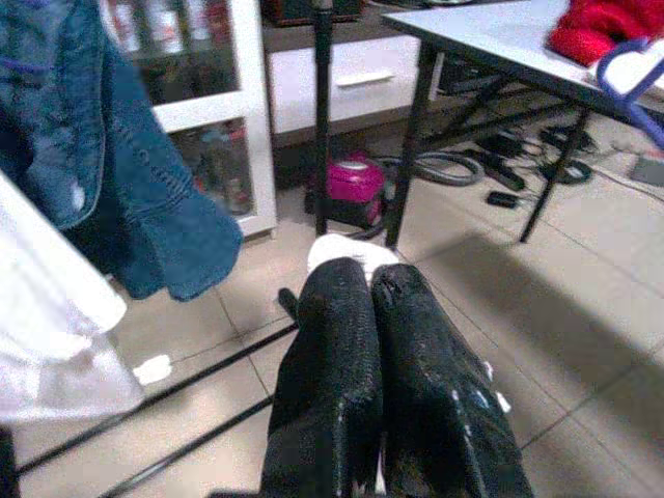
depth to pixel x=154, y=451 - 792 mm
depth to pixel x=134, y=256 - 517 mm
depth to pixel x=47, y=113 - 385 mm
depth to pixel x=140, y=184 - 443 mm
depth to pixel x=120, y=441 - 804 mm
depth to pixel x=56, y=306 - 405 mm
